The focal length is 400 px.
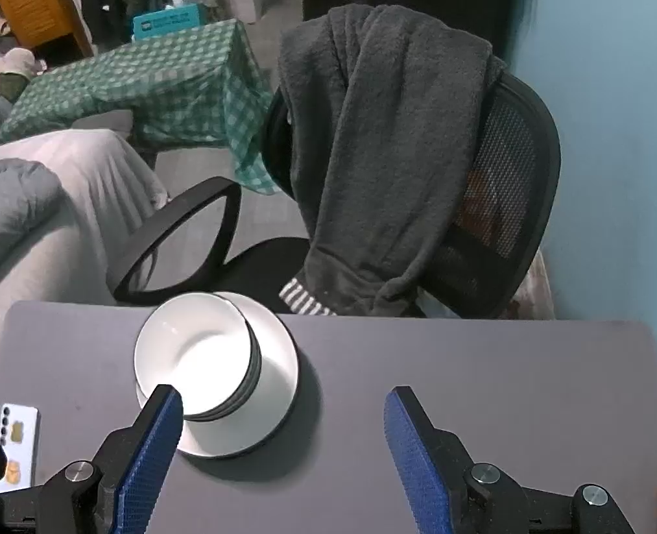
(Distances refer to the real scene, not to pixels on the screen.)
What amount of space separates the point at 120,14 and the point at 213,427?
1955mm

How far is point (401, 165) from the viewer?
1.602ft

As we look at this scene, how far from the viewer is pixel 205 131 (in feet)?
4.674

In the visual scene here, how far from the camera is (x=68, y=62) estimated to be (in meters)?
1.645

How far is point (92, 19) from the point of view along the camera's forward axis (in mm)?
1426

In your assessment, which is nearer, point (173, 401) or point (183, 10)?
point (173, 401)

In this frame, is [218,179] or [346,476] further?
[218,179]

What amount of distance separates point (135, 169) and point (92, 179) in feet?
0.807

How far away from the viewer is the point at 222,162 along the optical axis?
4.746 feet

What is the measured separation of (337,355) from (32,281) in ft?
2.558

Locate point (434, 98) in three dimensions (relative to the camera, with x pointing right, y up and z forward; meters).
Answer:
(0.121, 0.188, 0.413)

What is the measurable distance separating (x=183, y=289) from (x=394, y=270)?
1.228ft

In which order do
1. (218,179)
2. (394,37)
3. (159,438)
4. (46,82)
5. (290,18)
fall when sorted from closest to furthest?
(159,438) → (394,37) → (218,179) → (46,82) → (290,18)

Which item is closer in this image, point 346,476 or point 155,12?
point 346,476

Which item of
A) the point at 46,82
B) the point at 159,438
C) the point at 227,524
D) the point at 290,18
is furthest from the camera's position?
the point at 290,18

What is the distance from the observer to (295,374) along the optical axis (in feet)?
1.189

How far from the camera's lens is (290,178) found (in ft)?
2.042

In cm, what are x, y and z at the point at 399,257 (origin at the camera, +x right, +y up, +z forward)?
(10.4, 1.4, 57.9)

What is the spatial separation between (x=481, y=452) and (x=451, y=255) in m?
0.282

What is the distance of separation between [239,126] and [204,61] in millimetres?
275

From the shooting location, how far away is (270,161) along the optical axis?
602 millimetres

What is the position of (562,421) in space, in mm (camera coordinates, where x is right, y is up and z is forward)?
(263, -162, 365)

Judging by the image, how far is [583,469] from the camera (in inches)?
13.24
